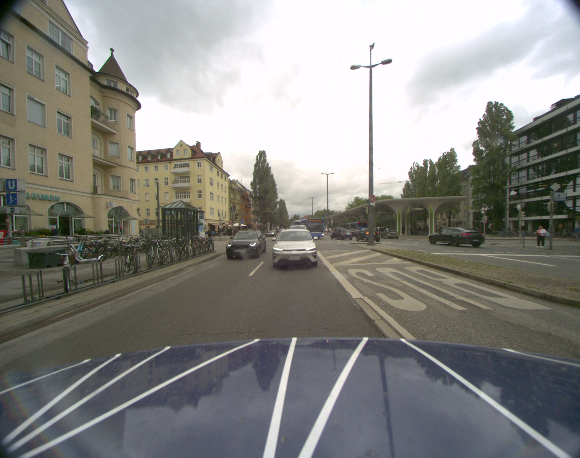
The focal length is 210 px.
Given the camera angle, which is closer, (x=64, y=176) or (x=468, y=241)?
(x=468, y=241)

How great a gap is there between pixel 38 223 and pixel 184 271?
17.7m

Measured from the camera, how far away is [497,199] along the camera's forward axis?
1641 inches

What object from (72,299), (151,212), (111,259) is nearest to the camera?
(72,299)

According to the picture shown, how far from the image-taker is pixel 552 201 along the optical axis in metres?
13.5

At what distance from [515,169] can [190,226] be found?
58648mm

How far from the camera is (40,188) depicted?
56.3 ft

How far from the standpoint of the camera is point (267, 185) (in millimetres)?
76672

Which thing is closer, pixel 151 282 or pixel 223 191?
pixel 151 282

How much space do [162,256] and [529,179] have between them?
61740 mm

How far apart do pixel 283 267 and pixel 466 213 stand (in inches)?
3031

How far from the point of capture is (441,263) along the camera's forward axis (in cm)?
799

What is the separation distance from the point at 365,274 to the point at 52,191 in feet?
82.9

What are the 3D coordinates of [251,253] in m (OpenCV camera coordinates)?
(-1.99, 1.29, 10.93)

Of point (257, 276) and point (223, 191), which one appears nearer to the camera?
point (257, 276)

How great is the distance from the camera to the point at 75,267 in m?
9.64

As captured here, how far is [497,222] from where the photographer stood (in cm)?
4401

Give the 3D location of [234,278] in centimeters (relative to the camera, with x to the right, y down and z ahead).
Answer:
(-191, 172, 726)

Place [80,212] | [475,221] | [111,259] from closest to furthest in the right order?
[111,259], [80,212], [475,221]

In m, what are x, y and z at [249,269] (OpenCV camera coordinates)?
(-1.71, 1.71, 8.90)

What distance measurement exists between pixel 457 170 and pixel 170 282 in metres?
77.0

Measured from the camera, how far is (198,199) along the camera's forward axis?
4831cm

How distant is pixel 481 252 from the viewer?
520 inches
